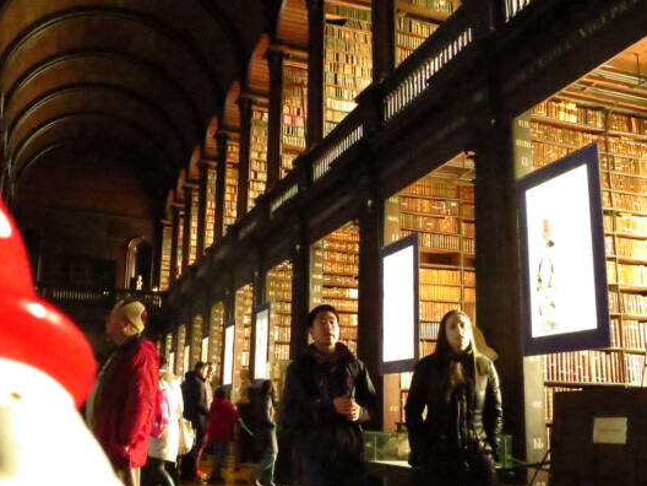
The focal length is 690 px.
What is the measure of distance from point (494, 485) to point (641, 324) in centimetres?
374

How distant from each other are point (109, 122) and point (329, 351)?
58.6ft

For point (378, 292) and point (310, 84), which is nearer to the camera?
point (378, 292)

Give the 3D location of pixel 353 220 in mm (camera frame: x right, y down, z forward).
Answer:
(307, -232, 7157)

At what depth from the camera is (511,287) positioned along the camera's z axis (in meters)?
4.55

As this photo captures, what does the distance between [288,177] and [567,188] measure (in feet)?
18.0

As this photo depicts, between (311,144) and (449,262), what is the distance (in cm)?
234

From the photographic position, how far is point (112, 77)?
55.0 ft

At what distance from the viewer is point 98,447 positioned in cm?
57

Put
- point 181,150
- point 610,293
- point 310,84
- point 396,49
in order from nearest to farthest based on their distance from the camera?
point 610,293
point 396,49
point 310,84
point 181,150

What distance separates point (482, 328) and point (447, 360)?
2019 mm

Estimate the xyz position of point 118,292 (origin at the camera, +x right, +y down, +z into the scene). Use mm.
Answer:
(-5637, 1362, 18599)

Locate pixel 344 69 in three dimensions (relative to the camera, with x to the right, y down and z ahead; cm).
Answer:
(26, -219, 883)

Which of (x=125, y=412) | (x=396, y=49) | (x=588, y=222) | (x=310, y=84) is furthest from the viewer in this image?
(x=310, y=84)

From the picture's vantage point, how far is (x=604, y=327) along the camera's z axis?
3529 mm

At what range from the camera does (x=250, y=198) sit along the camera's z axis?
11.5 m

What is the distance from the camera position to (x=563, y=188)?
12.8ft

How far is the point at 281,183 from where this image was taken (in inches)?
369

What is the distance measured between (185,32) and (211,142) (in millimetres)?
2308

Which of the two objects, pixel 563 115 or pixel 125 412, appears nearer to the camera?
pixel 125 412

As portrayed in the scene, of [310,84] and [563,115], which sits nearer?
[563,115]

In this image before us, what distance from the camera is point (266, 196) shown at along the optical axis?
9.79 meters

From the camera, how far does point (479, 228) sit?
16.0 feet
